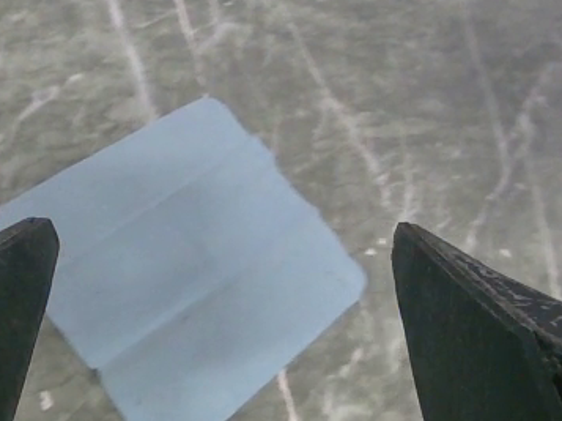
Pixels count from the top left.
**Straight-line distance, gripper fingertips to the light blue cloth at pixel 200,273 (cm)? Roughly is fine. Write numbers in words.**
fourteen centimetres

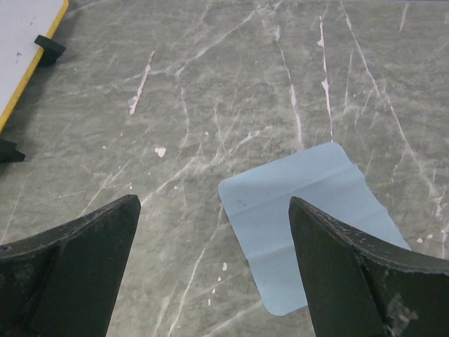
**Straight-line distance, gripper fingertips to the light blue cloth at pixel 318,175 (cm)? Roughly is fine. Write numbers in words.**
sixteen centimetres

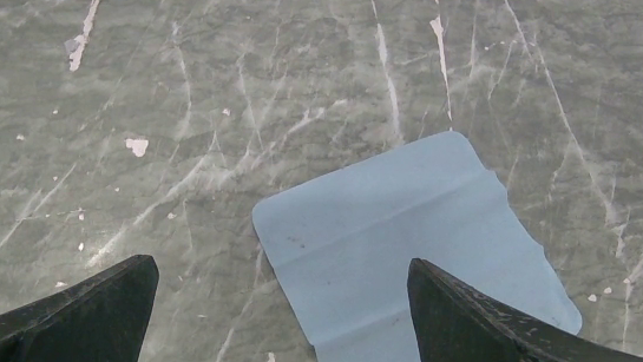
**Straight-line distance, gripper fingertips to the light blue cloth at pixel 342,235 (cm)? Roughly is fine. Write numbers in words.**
ten centimetres

